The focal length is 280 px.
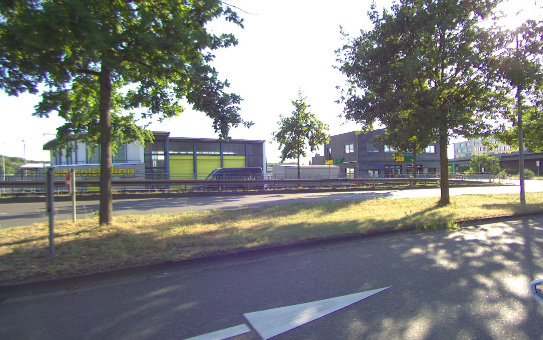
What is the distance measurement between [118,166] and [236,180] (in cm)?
1414

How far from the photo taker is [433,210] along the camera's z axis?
9.03 metres

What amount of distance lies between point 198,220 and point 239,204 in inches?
182

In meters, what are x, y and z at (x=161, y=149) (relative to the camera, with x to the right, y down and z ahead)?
(-11.93, -2.34, 29.78)

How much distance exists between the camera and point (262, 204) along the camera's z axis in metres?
10.3

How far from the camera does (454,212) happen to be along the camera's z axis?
28.0 feet

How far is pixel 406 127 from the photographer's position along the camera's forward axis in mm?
9561

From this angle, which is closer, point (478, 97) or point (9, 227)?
point (9, 227)

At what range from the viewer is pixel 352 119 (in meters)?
11.7

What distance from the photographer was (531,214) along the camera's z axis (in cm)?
965

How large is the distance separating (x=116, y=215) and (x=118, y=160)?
22.0 meters

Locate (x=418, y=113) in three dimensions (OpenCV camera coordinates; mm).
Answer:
(5182, -2021, 9967)

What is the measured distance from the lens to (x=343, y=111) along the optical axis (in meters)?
12.3

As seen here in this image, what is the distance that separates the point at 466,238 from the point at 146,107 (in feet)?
26.9

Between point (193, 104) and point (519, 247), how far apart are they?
7.78 meters

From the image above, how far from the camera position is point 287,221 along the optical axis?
729cm

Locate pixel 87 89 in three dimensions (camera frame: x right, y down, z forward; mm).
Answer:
(-4397, -1868, 6583)

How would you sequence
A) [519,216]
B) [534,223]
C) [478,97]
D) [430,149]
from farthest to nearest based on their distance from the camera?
1. [430,149]
2. [478,97]
3. [519,216]
4. [534,223]

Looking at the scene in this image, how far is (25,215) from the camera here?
27.6 ft

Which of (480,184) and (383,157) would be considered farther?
(383,157)

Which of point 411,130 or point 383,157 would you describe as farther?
point 383,157

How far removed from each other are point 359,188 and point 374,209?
12.7 m

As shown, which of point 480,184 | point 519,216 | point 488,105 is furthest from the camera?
point 480,184
